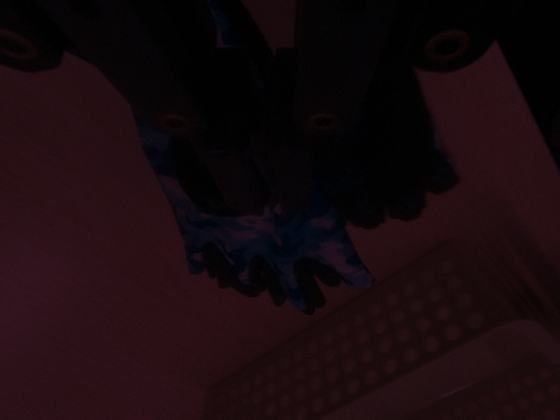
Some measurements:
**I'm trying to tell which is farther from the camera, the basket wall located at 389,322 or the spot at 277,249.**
the basket wall located at 389,322

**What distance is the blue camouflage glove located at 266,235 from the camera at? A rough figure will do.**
approx. 14 centimetres

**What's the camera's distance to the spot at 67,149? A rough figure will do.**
approx. 22 centimetres

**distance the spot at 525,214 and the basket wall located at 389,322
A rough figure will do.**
approx. 12 centimetres

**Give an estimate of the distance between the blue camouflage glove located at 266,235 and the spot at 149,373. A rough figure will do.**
approx. 27 centimetres

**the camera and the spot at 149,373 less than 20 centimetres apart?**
no

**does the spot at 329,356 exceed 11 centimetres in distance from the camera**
yes

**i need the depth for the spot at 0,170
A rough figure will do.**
approx. 23 centimetres

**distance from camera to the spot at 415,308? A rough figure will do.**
approx. 25 centimetres

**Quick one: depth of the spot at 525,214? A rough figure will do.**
approx. 26 centimetres

